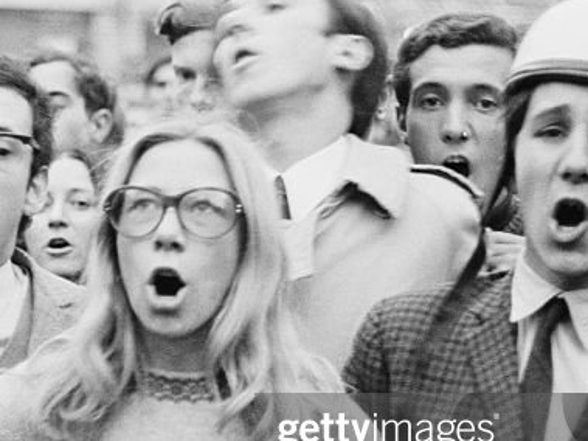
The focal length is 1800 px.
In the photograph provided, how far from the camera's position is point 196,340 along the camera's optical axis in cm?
301

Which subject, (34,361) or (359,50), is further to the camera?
(359,50)

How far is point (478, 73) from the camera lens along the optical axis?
4.67 metres

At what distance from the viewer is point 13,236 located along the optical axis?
12.8 feet

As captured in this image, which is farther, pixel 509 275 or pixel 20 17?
pixel 20 17

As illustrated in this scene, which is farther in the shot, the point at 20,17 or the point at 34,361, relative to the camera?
the point at 20,17

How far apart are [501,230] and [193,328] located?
1371mm

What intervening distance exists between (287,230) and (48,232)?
5.76ft

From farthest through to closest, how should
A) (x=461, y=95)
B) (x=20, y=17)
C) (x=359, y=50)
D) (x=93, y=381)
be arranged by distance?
(x=20, y=17) → (x=461, y=95) → (x=359, y=50) → (x=93, y=381)

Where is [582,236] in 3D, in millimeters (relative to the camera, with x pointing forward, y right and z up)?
(2798, 435, -25)

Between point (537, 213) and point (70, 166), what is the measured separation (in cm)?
272

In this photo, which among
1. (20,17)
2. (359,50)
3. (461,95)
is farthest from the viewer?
(20,17)

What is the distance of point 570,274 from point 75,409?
801 mm

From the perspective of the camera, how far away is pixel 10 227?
3.88m

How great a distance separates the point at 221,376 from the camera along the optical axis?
2983 mm

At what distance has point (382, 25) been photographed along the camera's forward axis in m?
4.12

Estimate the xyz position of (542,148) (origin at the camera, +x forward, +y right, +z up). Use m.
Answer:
(2.84, 0.38, 0.11)

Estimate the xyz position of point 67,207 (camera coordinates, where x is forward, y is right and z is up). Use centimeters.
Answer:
(523, -66, 4)

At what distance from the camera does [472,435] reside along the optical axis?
2.80m

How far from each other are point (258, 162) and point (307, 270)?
1.94 feet

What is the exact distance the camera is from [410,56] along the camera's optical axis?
499 centimetres

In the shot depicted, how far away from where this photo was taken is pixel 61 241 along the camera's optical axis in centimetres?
522

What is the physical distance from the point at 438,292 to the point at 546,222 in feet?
0.91
